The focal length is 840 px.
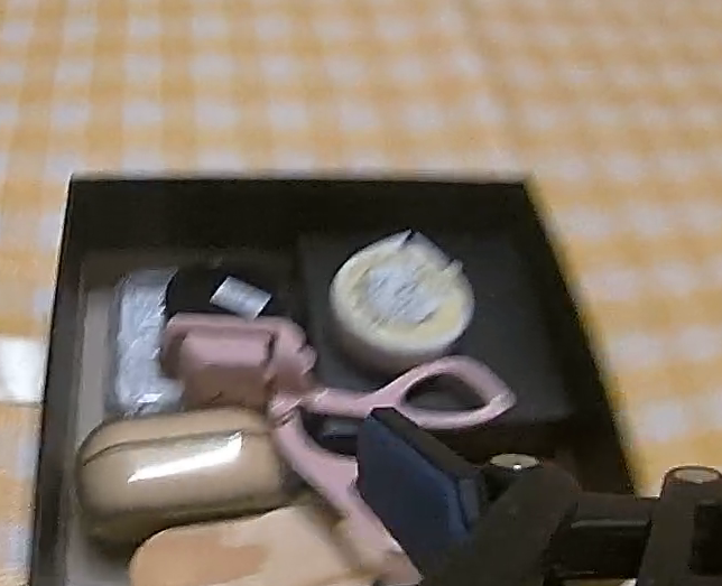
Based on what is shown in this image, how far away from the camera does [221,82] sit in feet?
1.48

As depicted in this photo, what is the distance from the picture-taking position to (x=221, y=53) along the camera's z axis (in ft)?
1.53

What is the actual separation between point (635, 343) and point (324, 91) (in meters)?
0.22

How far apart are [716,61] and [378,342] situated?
1.274 ft

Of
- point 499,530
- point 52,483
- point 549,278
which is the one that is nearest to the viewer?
point 499,530

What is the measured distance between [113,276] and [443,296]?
0.14m

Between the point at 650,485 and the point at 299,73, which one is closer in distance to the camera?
the point at 650,485

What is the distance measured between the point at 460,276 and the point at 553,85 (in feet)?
0.69

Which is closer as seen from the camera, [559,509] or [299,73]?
[559,509]

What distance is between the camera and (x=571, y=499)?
0.10 m

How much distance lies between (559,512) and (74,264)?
10.73 inches

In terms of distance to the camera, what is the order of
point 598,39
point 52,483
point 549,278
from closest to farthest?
point 52,483 < point 549,278 < point 598,39

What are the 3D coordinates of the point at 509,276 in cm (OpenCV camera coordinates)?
(6.3, -0.6, 35.2)

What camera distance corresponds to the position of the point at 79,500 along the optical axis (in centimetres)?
26.9

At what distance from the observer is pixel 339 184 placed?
341mm

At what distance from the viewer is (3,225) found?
0.37m

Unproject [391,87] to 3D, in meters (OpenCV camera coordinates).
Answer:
(0.020, -0.116, 0.472)

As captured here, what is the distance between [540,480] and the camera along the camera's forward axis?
103 mm

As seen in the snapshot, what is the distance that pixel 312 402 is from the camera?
0.957ft

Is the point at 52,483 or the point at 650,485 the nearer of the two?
the point at 52,483

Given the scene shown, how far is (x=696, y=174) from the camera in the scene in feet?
1.54

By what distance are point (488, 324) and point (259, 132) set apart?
173mm

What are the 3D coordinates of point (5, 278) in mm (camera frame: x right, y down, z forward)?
(-158, -5, 351)
